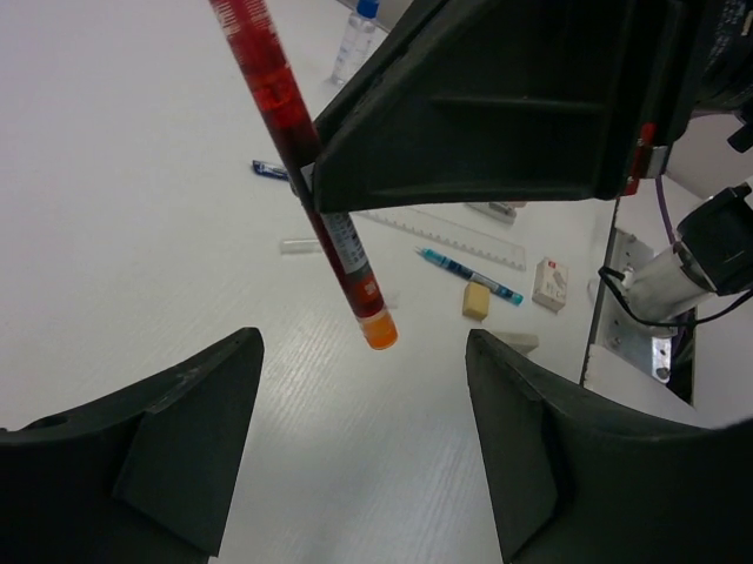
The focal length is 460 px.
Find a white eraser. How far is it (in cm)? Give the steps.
Pixel: (550, 284)
Opposite edges: (534, 282), (566, 287)
Size in the image = √((566 − 534)² + (287 − 282)²) = 32 px
Real size ≈ 3.6 cm
Depth = focal length × real size / size in the image = 460 × 3.6 / 32 = 51.8 cm
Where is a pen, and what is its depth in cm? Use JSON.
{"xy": [438, 259], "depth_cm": 46.0}
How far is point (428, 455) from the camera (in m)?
0.35
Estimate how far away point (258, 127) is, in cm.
47.8
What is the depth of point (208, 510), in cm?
10.7
